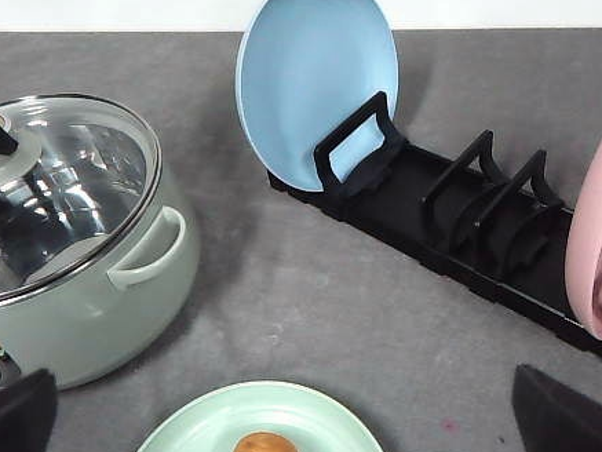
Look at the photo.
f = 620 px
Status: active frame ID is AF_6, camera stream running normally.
Is the surface at column 586, row 14 at less than 50 in from the camera? yes
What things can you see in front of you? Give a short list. Pot with glass lid, plates, black rack, pink item, small orange-brown object
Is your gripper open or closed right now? The gripper is open, with its two fingers spread wide apart.
Estimate the distance from the camera to the surface at column 196, row 324. 21.8 in
From where the camera stands, is the surface at column 75, row 13 or the rack at column 480, row 233 closer? the rack at column 480, row 233
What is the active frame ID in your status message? AF_6
Is the surface at column 511, row 358 more remote from the camera than the surface at column 4, row 197? no
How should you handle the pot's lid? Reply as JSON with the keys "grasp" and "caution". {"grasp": "hold the knob on top and lift straight up", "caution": "the lid is see-through and looks like glass, so move it gently and avoid knocking it"}
